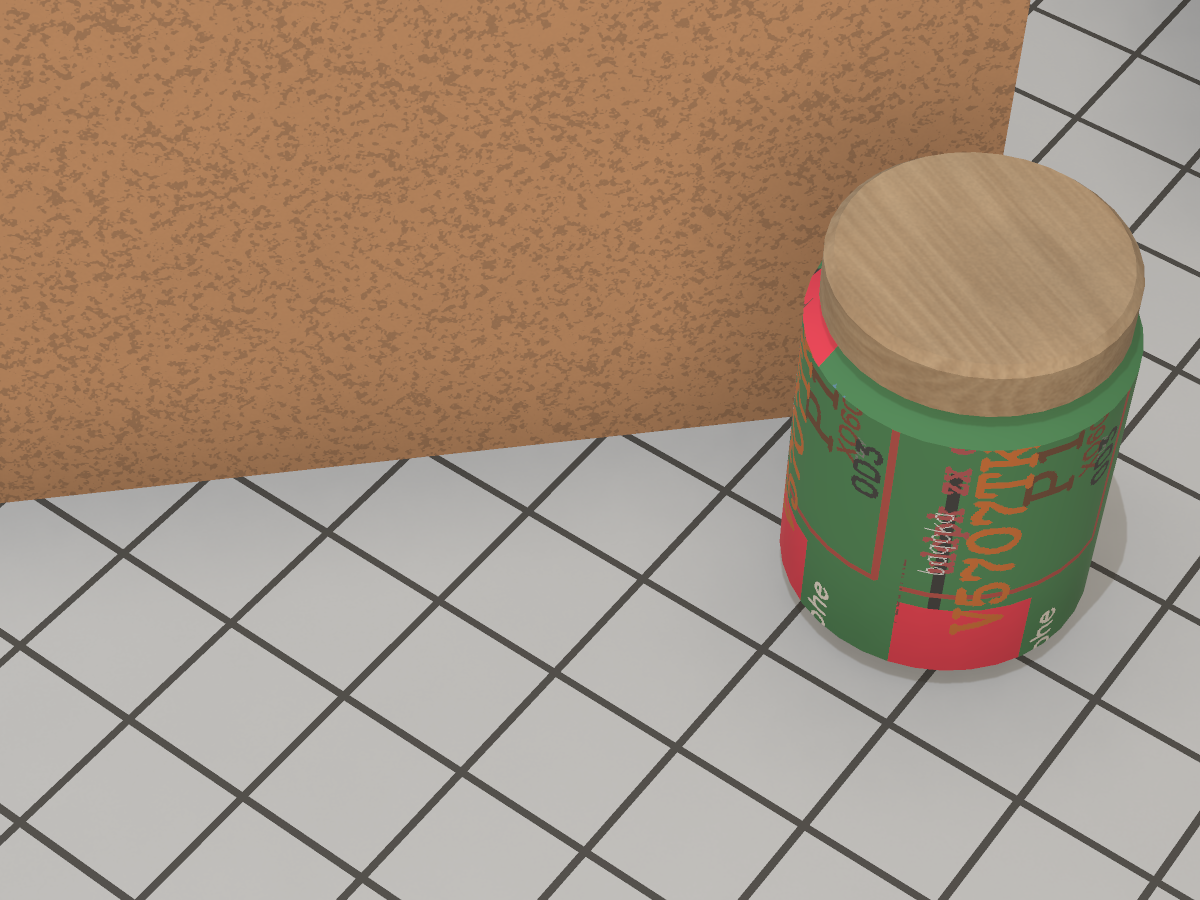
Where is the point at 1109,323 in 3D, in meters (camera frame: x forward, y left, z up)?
(0.510, -0.101, 0.025)

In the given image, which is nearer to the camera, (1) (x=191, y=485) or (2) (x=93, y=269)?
(2) (x=93, y=269)

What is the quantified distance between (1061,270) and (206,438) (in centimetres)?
20.3

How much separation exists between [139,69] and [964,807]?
23.1 cm

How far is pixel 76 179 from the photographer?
21.04 inches

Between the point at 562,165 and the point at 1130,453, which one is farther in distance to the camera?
the point at 1130,453

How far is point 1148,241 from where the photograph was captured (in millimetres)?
668

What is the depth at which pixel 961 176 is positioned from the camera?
538mm

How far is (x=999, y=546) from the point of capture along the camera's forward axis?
538mm

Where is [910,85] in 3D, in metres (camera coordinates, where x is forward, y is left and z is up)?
(0.551, -0.066, 0.078)

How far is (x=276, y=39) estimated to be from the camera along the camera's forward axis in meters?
0.515

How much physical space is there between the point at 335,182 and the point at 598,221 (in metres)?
0.060

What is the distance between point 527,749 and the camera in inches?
22.12

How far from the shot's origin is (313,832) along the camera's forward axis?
0.547 metres

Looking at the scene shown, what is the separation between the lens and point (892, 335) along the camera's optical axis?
507 mm

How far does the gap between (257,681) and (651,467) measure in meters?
0.109

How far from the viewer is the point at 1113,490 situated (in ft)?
2.010

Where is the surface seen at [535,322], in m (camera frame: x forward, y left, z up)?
(0.588, 0.015, 0.029)

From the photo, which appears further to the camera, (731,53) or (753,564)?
(753,564)

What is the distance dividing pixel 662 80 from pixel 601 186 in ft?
0.102

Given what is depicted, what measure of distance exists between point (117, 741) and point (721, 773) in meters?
0.131
